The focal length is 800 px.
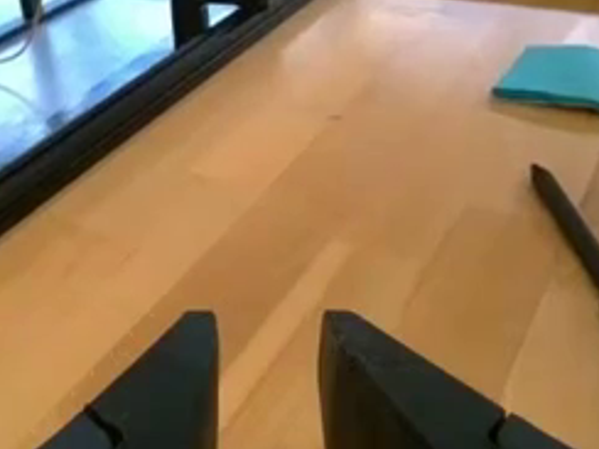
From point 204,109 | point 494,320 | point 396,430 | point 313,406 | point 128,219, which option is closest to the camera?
point 396,430

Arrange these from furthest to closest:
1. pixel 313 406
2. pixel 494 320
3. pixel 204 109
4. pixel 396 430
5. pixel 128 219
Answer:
pixel 204 109 → pixel 128 219 → pixel 494 320 → pixel 313 406 → pixel 396 430

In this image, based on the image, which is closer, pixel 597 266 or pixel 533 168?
pixel 597 266

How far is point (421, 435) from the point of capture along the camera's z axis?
0.236 feet

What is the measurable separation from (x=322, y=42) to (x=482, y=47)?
10.8 cm

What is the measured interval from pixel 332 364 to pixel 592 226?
313 millimetres

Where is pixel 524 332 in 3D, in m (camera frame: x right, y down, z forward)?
(0.086, 0.042, 0.325)

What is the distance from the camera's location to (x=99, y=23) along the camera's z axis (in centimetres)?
296.9

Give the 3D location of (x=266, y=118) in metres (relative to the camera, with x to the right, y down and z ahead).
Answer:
(-0.021, -0.063, 0.479)

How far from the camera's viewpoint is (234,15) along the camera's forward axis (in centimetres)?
57.9

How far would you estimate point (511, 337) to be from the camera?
322 millimetres

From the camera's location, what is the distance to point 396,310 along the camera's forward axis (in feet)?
1.102

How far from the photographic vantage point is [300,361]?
31.1 centimetres

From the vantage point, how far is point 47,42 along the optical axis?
282.1 centimetres

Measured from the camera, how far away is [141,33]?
2.861 m

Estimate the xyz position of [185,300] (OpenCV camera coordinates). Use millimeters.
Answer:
(-50, 33, 340)

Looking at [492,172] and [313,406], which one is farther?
[492,172]

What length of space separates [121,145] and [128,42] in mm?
2474

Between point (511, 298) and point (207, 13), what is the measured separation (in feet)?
1.197

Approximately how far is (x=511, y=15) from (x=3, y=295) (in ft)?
1.381

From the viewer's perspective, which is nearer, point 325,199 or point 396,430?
point 396,430

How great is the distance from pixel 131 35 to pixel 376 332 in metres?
2.898

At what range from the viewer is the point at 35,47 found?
278.2 centimetres
